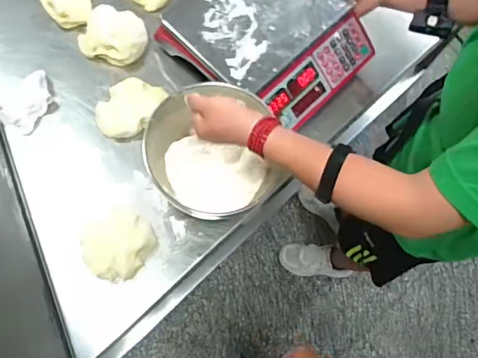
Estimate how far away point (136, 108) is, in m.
0.830
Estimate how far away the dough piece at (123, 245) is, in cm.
78.8
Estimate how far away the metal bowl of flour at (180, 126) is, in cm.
79.4
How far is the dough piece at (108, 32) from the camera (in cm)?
85.8
